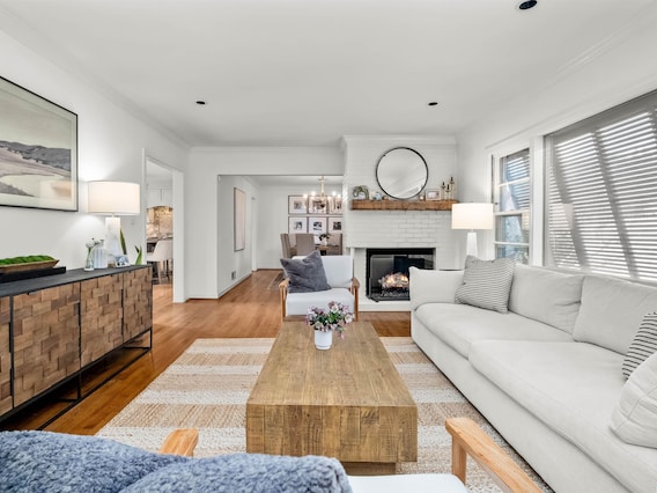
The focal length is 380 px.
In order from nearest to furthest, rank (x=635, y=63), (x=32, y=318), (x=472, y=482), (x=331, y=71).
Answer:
1. (x=472, y=482)
2. (x=32, y=318)
3. (x=635, y=63)
4. (x=331, y=71)

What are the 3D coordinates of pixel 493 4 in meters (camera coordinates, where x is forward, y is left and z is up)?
(2.29, -0.97, 1.43)

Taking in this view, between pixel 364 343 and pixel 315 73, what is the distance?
7.30 feet

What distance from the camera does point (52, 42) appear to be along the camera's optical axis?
2634mm

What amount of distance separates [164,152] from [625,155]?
4796mm

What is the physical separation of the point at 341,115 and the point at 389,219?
1728mm

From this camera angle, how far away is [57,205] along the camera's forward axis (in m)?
2.80

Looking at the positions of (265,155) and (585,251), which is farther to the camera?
(265,155)

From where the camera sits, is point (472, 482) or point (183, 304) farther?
point (183, 304)

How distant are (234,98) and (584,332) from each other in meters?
3.49

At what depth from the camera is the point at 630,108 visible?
270cm

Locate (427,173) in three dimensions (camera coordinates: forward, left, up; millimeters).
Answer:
(5524, -1410, 1053)

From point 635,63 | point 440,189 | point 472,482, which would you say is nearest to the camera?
point 472,482

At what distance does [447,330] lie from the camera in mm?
2781

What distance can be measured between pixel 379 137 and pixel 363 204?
96 cm

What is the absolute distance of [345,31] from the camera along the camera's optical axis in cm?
256

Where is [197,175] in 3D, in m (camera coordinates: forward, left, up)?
(5.96, 2.08, 1.12)

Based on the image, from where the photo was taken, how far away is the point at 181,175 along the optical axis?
5.68 m

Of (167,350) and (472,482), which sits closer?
(472,482)

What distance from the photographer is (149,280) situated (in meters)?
3.57

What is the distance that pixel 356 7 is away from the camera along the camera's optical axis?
2.30 m

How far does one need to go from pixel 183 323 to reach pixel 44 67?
2.89 meters

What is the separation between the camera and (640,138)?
8.67ft
